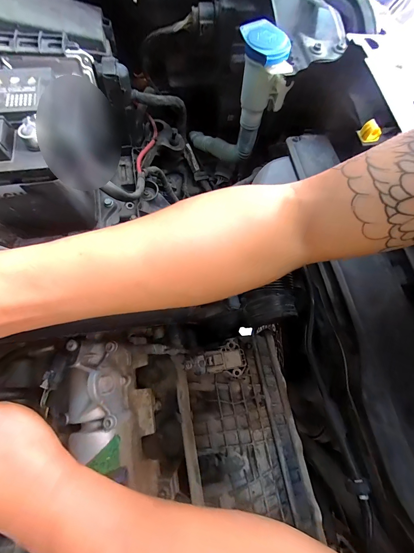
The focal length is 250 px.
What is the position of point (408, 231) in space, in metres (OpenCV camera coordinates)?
(0.145, -0.032, 0.180)

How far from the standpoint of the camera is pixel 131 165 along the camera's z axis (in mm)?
528

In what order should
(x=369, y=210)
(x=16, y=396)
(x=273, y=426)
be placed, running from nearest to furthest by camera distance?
(x=369, y=210) < (x=16, y=396) < (x=273, y=426)

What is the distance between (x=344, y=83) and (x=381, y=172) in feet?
0.955

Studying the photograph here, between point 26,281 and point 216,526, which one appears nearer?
point 26,281

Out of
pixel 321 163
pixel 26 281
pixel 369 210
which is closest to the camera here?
pixel 26 281

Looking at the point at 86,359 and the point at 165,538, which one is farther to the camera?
the point at 86,359

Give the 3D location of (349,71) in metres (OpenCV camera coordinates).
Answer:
(0.198, -0.285, 0.350)

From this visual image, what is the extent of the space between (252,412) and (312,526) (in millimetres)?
145

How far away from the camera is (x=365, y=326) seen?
0.304m

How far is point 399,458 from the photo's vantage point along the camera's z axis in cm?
25.9

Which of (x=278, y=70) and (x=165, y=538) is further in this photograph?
(x=278, y=70)

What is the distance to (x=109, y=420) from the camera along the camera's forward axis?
282mm

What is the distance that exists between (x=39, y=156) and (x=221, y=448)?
442 mm

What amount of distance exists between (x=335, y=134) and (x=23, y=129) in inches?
18.76

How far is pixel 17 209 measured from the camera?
0.372m

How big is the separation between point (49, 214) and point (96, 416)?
304mm

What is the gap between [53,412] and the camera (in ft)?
0.905

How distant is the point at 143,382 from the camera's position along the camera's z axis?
0.369m

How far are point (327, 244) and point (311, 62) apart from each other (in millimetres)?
310

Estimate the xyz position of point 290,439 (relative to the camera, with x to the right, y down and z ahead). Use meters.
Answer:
(0.114, 0.223, 0.342)

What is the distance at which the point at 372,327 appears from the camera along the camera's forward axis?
0.997ft

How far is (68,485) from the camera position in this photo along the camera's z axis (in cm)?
16.9
